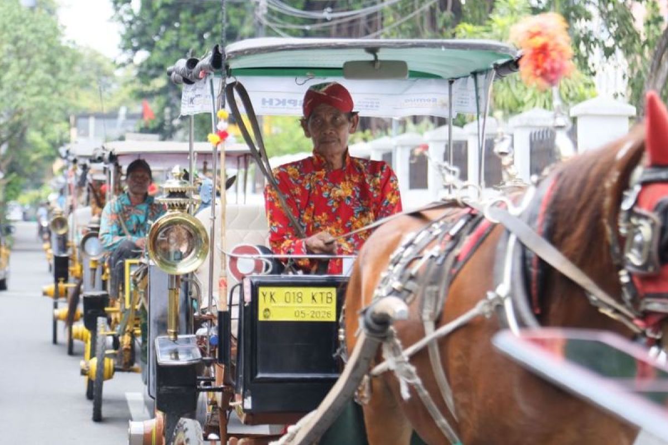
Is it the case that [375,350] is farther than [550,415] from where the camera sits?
Yes

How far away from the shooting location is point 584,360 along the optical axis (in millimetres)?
2967

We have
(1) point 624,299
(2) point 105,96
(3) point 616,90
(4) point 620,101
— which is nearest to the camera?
(1) point 624,299

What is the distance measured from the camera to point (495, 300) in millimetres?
4035

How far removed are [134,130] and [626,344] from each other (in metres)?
30.3

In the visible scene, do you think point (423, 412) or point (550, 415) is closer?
point (550, 415)

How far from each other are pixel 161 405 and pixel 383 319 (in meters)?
2.13

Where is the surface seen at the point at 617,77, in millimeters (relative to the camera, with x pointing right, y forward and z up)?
(3398, 16014, 1734)

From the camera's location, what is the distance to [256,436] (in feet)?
21.4

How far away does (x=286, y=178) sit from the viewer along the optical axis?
6609mm

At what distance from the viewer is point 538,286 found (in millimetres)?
3953

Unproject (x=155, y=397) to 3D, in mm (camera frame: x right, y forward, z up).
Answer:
(-873, 6536, -858)

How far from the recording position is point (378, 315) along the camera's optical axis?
14.8 feet

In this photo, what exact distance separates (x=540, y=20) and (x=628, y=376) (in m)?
1.57

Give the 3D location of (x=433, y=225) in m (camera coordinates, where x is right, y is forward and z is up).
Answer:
(0.38, 5.07, -0.01)

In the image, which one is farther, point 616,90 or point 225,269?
point 616,90

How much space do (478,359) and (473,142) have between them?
547 inches

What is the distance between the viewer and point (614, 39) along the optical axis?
13.8 metres

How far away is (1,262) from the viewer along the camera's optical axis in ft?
77.9

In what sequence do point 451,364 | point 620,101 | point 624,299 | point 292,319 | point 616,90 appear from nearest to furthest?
point 624,299
point 451,364
point 292,319
point 620,101
point 616,90

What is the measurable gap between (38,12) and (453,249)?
147 ft

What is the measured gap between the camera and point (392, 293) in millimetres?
4766

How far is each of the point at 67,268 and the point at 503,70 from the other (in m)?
9.69
